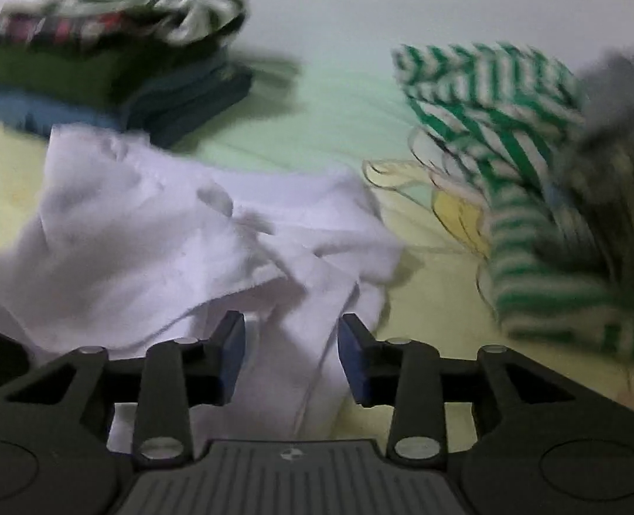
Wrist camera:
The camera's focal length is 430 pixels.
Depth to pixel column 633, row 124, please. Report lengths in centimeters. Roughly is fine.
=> Approximately 21 cm
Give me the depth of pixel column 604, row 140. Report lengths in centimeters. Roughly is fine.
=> Approximately 21 cm
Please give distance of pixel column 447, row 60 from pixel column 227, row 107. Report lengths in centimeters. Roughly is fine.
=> Approximately 21 cm
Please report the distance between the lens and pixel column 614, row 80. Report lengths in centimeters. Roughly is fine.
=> Approximately 23 cm
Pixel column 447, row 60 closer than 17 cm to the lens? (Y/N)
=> N
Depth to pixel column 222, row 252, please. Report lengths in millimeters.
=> Approximately 176 mm
